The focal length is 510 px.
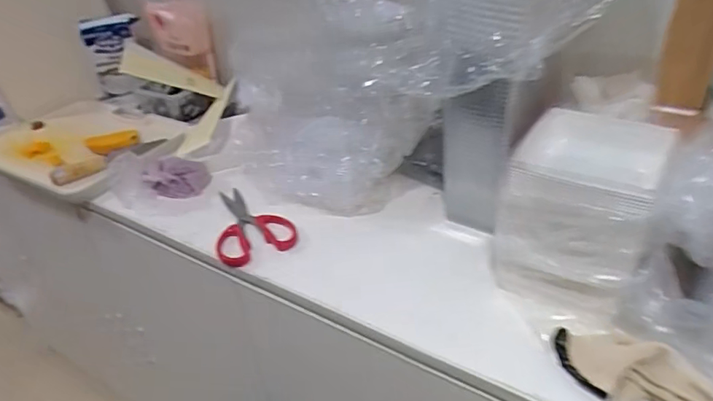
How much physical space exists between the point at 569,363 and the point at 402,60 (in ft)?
1.193

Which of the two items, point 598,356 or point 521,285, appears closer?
point 598,356

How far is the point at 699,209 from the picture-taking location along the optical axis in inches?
17.43

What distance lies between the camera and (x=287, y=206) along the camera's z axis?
78.4 cm

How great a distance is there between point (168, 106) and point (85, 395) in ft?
4.001

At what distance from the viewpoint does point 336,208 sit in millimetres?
742

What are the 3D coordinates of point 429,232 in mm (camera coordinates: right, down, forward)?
(101, 44, 706)

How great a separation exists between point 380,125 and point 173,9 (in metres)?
0.654

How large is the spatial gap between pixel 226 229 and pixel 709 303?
578 mm

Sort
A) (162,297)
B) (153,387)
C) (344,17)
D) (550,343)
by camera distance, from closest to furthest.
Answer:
(550,343)
(344,17)
(162,297)
(153,387)

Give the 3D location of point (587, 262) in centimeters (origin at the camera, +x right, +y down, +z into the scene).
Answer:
(22.6, 6.1, 49.7)

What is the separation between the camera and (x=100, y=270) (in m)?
1.052

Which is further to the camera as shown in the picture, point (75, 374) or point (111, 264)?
point (75, 374)

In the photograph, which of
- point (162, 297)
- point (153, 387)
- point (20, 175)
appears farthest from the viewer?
point (153, 387)

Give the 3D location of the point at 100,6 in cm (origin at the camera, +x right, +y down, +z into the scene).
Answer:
(-62.6, -47.6, 124.7)

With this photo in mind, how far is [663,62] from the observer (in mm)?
611

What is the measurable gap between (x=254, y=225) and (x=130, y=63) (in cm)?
61.5

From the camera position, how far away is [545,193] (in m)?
0.491

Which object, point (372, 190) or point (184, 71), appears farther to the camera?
point (184, 71)

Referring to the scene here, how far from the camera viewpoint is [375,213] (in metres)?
0.754

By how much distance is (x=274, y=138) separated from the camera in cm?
79.2

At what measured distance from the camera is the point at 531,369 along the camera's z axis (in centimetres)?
50.7

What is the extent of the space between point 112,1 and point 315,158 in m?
0.837
